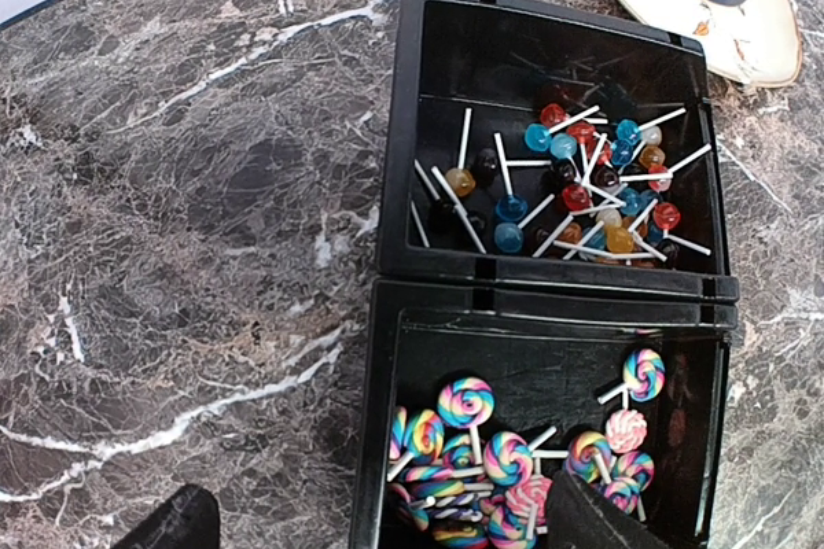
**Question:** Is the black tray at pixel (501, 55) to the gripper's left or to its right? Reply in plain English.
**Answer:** That's right.

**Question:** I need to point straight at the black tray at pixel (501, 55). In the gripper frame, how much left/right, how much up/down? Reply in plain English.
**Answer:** It's 5.6cm to the right and 9.2cm up.

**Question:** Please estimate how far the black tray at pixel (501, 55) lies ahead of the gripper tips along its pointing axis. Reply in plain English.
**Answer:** Around 15.5cm to go.

